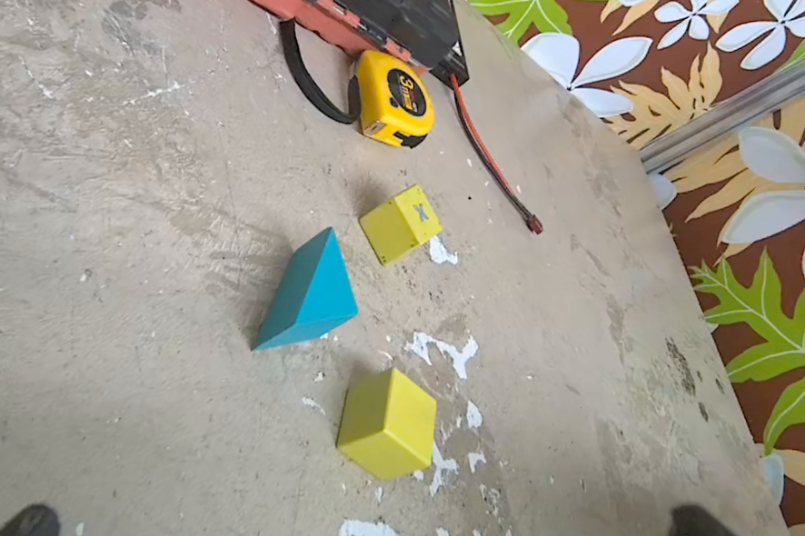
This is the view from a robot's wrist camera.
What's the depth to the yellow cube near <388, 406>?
25.8 centimeters
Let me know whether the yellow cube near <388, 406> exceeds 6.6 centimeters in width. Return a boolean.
false
